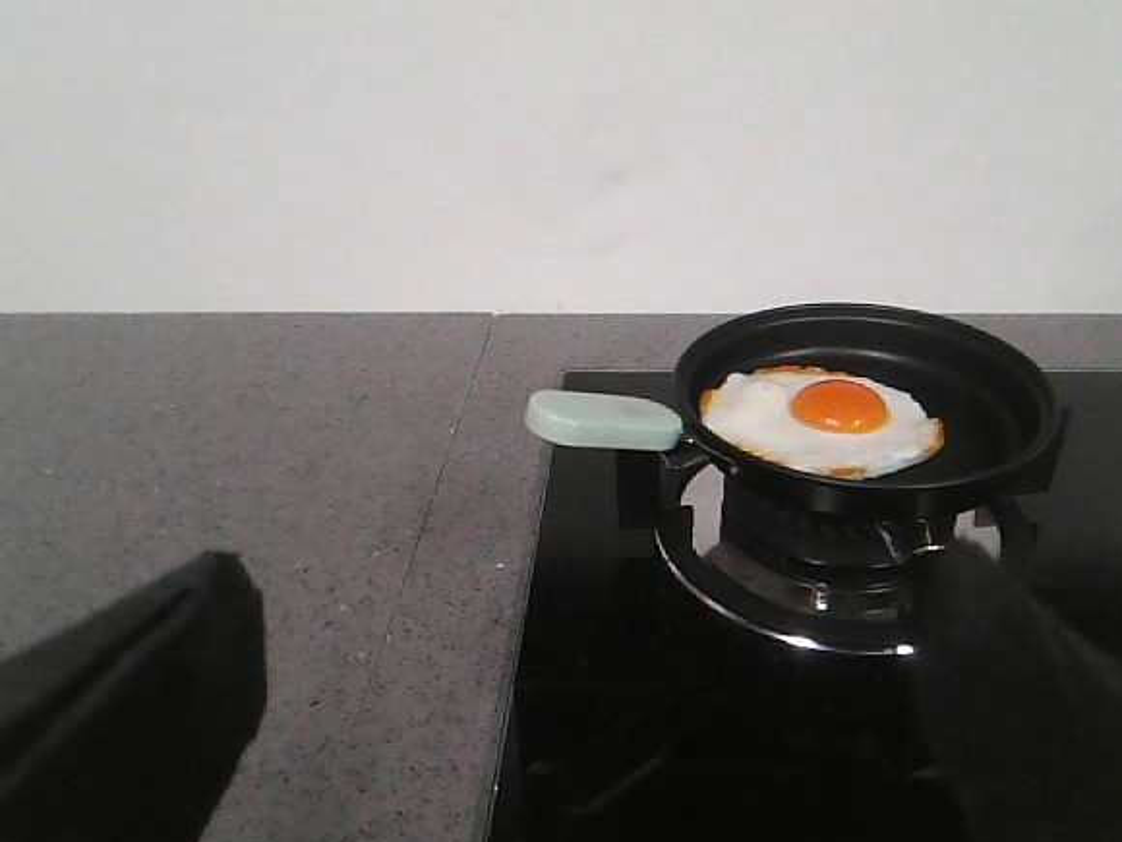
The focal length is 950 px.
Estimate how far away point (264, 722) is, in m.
0.38
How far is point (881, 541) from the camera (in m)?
0.41
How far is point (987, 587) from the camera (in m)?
0.09
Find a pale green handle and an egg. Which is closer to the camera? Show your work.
Pale green handle: pixel (569, 417), depth ≈ 35.5 cm
Egg: pixel (836, 424), depth ≈ 42.3 cm
Compare the depths: 35.5 < 42.3
Closer: pale green handle
